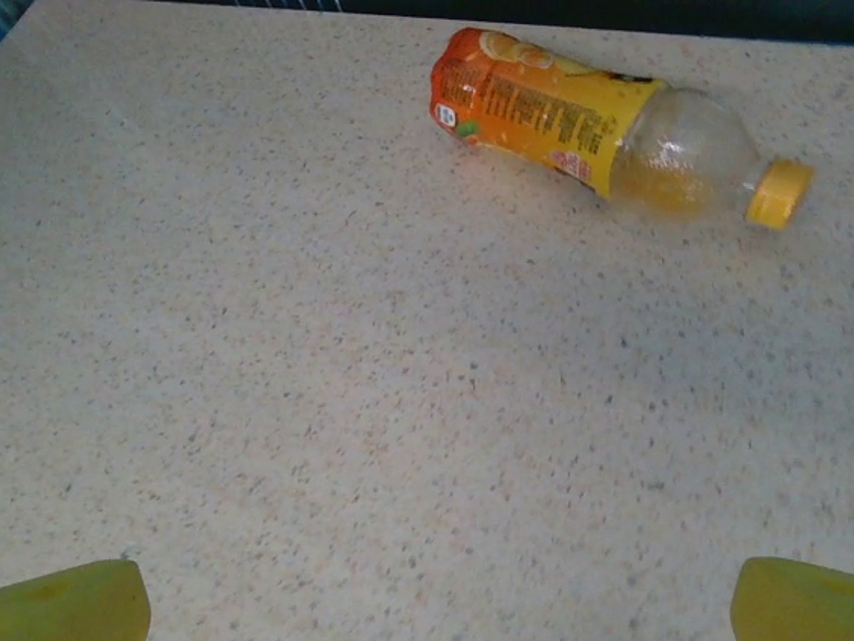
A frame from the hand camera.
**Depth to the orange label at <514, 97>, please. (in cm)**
31.3 cm

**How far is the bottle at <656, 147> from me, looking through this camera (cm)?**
28.5 cm

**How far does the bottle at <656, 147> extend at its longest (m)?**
0.200 m

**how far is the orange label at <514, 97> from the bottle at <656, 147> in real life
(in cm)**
8.0 cm

